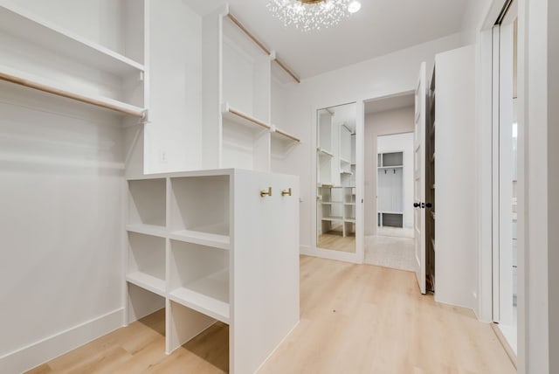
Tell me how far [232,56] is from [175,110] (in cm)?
107

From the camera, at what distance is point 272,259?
1332 mm

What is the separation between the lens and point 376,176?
14.5 feet

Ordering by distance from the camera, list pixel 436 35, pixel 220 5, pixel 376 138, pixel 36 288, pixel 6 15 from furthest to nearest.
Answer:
pixel 376 138 → pixel 436 35 → pixel 220 5 → pixel 36 288 → pixel 6 15

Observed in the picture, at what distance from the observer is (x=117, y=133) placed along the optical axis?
1.57 m

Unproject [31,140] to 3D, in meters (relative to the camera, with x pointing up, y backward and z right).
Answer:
(0.25, -1.20, -1.32)

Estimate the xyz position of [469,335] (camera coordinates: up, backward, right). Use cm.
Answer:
(-95, -143, 121)

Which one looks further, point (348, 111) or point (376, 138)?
point (376, 138)

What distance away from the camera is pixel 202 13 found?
2.09 m

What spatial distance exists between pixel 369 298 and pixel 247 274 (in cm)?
134

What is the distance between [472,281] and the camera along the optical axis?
5.72ft

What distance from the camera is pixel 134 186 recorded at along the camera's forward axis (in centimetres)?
162

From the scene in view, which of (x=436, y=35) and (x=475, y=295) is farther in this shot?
(x=436, y=35)

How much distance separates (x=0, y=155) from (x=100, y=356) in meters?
1.18

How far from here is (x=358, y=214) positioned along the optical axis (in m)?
2.94

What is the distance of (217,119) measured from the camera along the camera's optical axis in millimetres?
2006

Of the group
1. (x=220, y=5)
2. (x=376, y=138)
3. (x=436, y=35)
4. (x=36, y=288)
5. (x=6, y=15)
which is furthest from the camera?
(x=376, y=138)

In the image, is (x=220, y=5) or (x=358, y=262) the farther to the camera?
(x=358, y=262)

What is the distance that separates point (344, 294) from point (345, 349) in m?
0.73

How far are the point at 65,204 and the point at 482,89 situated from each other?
9.22 ft

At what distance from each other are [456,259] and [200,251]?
6.47 feet

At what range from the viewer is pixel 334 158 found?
3.20m

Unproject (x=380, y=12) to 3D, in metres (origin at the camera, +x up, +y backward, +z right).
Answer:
(1.63, -2.10, 0.94)
